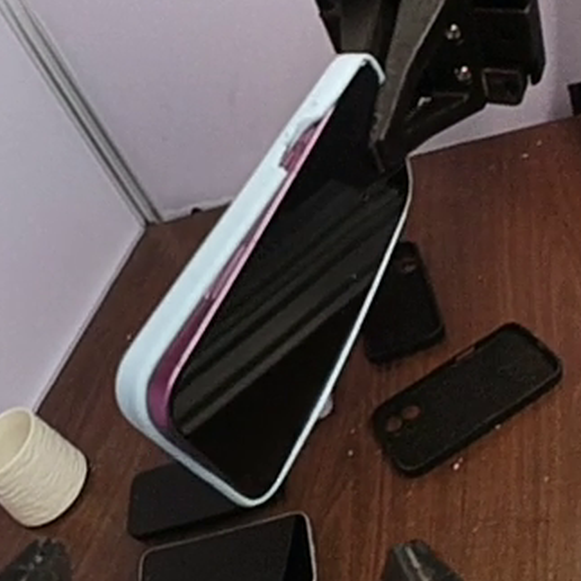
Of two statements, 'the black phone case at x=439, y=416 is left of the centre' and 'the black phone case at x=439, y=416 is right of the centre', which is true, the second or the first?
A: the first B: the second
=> B
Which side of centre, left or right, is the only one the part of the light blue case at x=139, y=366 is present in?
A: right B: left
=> B
